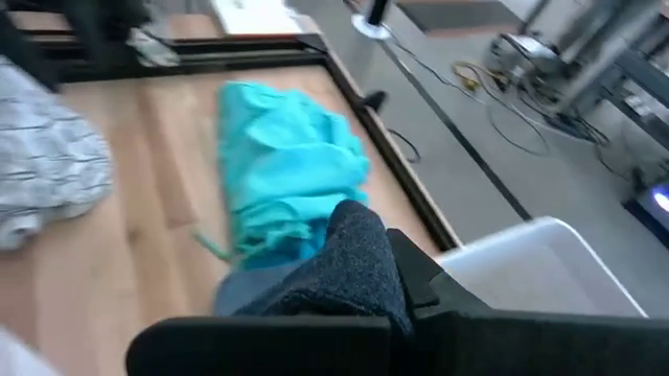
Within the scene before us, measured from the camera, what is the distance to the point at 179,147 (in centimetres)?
49.7

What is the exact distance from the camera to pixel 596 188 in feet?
7.55

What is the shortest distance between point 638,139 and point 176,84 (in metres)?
3.53

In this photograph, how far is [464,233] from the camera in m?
1.75

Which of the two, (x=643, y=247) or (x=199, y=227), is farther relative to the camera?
(x=643, y=247)

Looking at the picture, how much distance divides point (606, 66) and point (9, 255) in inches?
131.11

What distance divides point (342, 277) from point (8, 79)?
58.4cm

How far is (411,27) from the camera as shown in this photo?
2858 millimetres

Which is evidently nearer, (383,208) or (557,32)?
(383,208)

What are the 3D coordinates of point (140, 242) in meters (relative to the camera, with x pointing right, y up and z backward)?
(-0.241, -0.065, -0.408)

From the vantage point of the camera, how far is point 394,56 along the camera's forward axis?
2.54 m

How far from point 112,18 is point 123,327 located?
415 mm

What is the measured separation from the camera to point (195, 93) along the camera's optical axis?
56.7 cm

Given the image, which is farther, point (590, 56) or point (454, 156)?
point (590, 56)

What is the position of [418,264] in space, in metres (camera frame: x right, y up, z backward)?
(0.019, -0.018, -0.080)

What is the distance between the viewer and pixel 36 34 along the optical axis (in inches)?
20.81

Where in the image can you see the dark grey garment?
(350, 261)

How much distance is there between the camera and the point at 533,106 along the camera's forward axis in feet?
8.84
